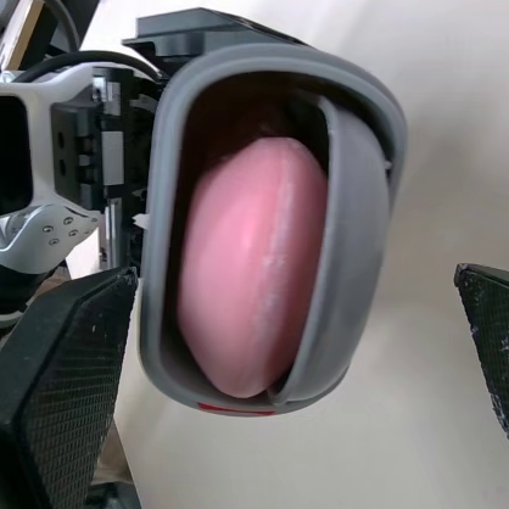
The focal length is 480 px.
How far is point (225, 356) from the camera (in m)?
0.079
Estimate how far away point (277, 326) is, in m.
0.075
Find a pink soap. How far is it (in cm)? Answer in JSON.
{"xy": [257, 213], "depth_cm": 7.4}
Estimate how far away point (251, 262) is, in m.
0.073
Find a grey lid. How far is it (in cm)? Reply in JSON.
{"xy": [363, 180], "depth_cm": 7.7}
